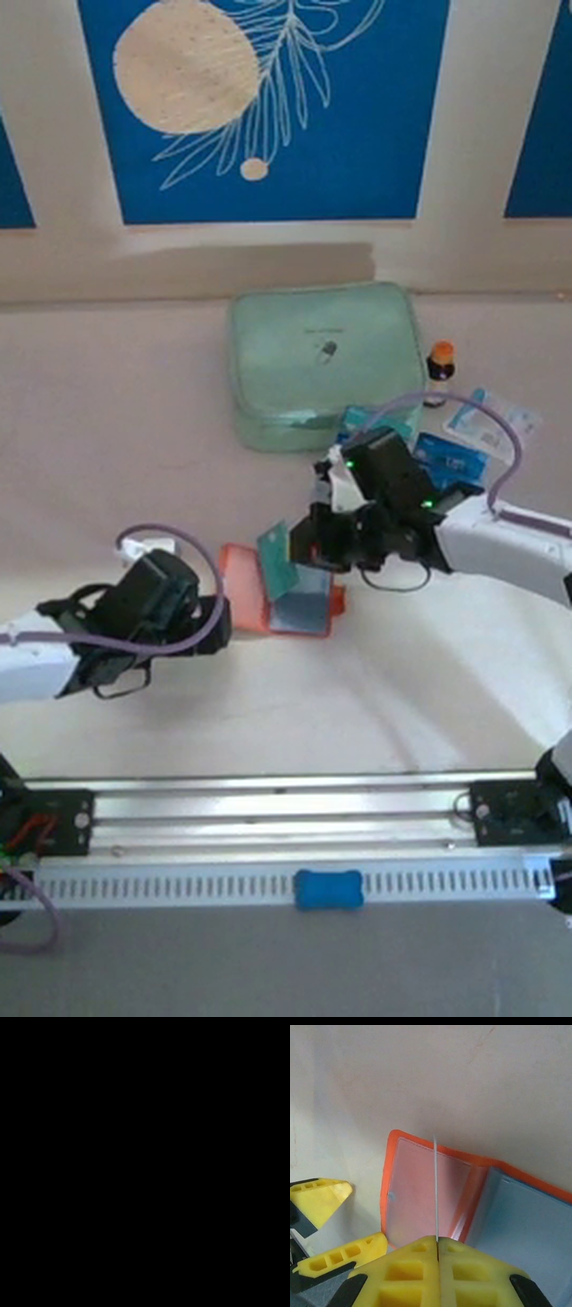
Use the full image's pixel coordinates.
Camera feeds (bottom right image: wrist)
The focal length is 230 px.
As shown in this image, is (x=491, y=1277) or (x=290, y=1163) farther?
(x=290, y=1163)

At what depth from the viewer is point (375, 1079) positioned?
22.0 centimetres

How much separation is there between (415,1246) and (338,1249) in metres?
0.111

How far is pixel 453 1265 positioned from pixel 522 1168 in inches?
3.22

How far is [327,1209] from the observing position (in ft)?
0.848

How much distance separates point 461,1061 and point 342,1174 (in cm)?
20.7

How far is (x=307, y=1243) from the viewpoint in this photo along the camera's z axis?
0.415 metres

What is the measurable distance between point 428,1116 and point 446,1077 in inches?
1.26

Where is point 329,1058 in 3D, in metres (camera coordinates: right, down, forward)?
(-0.123, -0.130, 0.279)

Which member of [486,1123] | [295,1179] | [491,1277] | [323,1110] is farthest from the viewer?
[295,1179]

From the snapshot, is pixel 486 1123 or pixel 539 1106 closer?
pixel 539 1106

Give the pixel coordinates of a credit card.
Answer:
(435, 1177)

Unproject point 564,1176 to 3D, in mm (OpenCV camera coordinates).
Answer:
(69, 5, 117)

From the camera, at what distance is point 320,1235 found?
1.195 ft

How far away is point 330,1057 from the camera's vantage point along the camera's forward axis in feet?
0.907

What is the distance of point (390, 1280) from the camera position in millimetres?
69

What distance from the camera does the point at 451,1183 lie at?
0.518 ft

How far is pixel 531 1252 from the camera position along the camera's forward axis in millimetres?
127
